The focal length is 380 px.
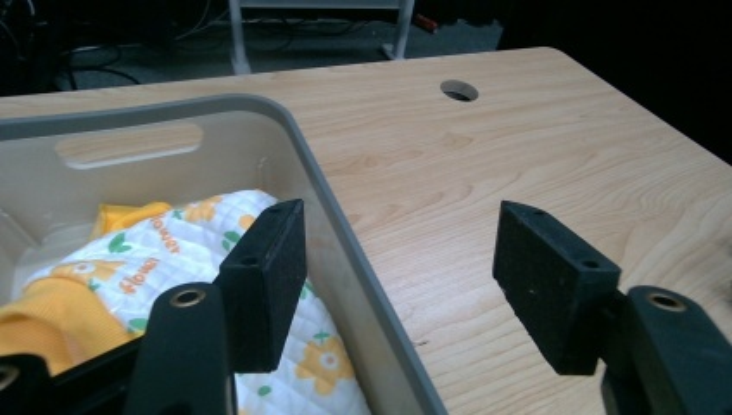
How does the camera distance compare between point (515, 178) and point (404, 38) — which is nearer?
point (515, 178)

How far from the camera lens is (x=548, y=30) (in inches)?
48.31

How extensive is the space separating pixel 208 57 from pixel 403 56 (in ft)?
2.999

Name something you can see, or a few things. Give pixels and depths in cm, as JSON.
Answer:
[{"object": "cloth", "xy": [173, 251], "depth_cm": 21.4}]

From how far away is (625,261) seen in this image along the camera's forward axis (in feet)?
1.051

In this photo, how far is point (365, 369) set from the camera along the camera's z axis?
0.196 metres

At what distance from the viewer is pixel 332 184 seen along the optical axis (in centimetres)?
33.5

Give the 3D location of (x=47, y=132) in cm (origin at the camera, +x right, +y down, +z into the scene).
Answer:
(-18.4, -4.4, 21.4)

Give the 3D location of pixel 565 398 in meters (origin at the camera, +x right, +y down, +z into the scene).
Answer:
(0.127, 0.121, 0.236)

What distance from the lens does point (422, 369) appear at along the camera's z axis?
152 mm

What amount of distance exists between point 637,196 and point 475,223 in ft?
0.638

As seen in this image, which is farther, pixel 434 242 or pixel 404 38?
pixel 404 38

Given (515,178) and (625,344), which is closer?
(625,344)

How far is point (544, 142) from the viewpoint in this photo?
423 mm

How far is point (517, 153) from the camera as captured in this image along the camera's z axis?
1.319ft

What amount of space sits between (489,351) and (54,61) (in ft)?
5.886

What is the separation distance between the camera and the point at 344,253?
190 mm

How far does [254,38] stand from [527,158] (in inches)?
69.57
